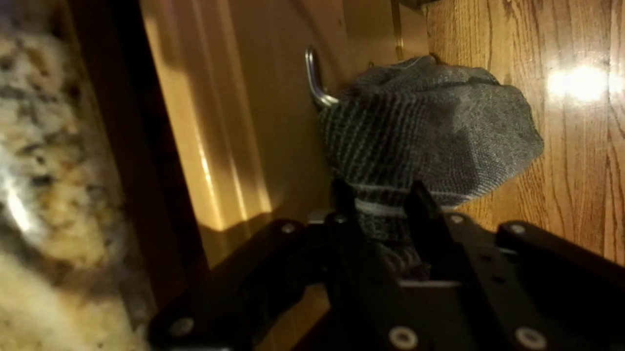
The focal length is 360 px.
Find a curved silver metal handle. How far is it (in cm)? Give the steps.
Pixel: (324, 100)
Edges: (304, 55), (329, 106)
Size in pixels = √((329 − 304)² + (106 − 55)²) = 57 px
True size ≈ 2.5 cm
Depth = focal length × true size ÷ size in pixels = 360 × 2.5 ÷ 57 = 15.8 cm
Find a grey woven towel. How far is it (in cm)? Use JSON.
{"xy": [426, 122], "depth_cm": 16.3}
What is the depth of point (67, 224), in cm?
8.2
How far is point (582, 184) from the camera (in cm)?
82.5
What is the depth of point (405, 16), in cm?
53.7
